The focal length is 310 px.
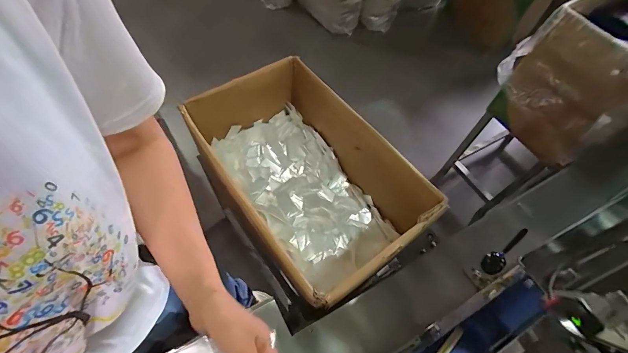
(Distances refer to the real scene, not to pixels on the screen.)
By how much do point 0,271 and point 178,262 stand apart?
0.580 feet

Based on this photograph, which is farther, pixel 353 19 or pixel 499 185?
pixel 353 19

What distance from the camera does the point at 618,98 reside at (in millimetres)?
809

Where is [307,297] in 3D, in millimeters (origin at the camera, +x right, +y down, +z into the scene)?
(-10, 183, 463)

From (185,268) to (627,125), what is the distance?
109.6cm

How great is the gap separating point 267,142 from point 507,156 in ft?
5.502

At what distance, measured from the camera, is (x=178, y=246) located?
1.113 feet

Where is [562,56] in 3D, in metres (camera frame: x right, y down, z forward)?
(0.670, -0.325, 0.826)

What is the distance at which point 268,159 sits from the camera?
0.786m

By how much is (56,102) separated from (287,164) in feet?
2.024

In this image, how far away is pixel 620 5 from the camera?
3.619 ft

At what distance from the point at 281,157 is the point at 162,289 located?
17.98 inches

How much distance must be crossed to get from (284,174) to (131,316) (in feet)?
1.579

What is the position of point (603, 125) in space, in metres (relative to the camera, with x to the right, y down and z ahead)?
(0.778, -0.138, 0.823)

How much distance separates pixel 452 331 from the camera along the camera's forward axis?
48.7cm

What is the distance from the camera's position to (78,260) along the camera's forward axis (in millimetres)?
207

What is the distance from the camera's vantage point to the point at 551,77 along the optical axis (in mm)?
897

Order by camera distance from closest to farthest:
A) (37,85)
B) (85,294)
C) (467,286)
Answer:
(37,85), (85,294), (467,286)

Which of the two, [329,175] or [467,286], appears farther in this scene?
[329,175]

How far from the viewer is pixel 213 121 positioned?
0.758 metres

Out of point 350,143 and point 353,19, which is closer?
point 350,143

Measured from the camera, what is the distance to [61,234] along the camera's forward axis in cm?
19.0

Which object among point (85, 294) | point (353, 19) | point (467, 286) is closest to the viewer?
point (85, 294)
